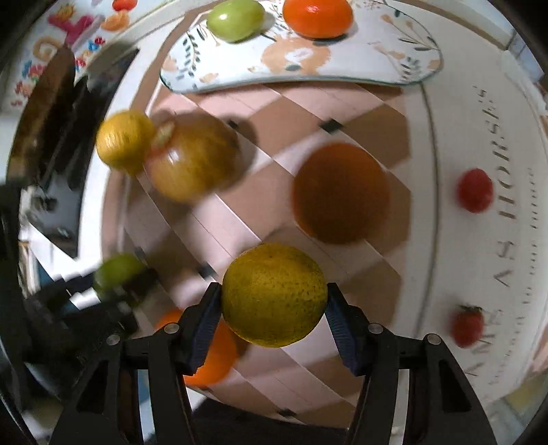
Q: i need the depth for pixel (349, 174)
A: around 89 mm
Q: how much behind pixel (380, 393) is pixel (293, 274)
A: around 50 mm
Q: What's the depth to pixel (166, 170)?
A: around 109 mm
Q: What's the distance between pixel (293, 407) and pixel (227, 145)?
A: around 209 mm
Q: What distance separates pixel (293, 407) from the camera?
A: around 135 mm
Q: What distance separates pixel (227, 145) from the camera?
A: around 118 mm
Q: What's the camera's distance to pixel (212, 61)?
A: around 158 mm
